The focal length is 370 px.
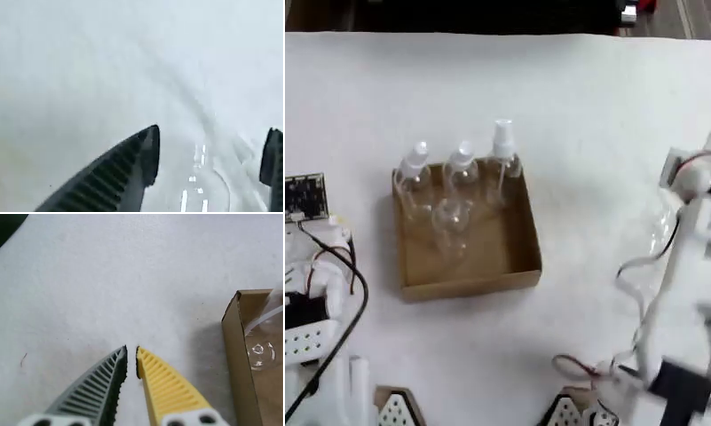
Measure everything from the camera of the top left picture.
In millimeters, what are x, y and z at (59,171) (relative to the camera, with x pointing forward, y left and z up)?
(255, 54, -44)

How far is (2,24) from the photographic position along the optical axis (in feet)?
0.95

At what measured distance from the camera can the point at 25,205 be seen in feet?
0.83

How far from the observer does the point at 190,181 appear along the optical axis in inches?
9.63

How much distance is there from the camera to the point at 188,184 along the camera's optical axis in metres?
0.24

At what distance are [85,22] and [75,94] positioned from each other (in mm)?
57

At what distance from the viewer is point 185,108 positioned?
10.10 inches

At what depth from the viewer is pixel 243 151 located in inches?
9.62

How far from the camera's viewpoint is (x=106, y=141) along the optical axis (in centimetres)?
25.7

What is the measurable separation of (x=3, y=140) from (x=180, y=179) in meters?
0.12

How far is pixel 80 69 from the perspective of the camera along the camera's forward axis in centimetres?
27.3

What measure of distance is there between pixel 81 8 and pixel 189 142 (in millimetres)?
131

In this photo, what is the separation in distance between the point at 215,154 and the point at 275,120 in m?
0.05

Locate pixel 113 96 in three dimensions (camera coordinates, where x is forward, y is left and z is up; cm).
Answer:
(26.5, 1.9, 0.7)

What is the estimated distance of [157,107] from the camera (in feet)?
0.85

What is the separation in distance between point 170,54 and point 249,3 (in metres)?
0.07

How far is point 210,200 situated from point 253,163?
0.04 metres

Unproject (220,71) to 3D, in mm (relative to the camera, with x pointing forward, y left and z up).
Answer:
(261, -57, 25)
